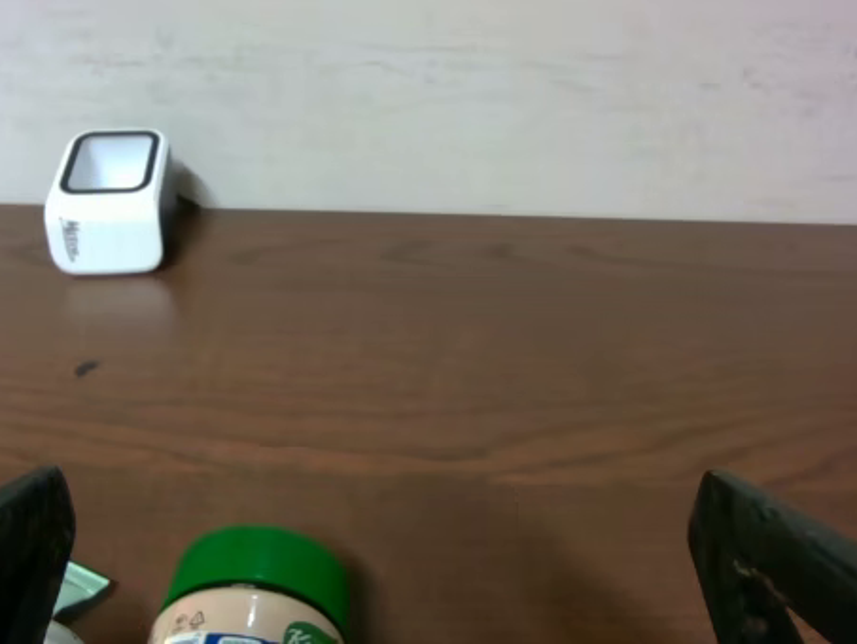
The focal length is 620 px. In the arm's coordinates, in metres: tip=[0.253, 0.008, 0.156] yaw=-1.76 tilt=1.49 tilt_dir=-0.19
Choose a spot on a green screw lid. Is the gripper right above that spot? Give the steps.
Green screw lid: pixel (260, 555)
Spot straight below the gripper: below the picture
Offset right in the picture ≈ -0.041 m
Offset up in the picture ≈ 0.072 m
Picture right, in the arm's axes = (cos(yaw), sin(yaw)) = (cos(-1.76), sin(-1.76)) = (-0.188, -0.982)
Picture up, in the arm's axes = (-sin(yaw), cos(yaw)) = (0.982, -0.188)
Move = offset right × picture right + offset up × picture up = -0.041 × (-0.188, -0.982) + 0.072 × (0.982, -0.188) = (0.078, 0.027) m
Goal = tip + move = (0.253, 0.008) + (0.078, 0.027) = (0.331, 0.035) m
Distance to move = √(0.078² + 0.027²) = 0.083 m
Lined up (within 0.02 m)? 0.083 ≥ 0.02, so no
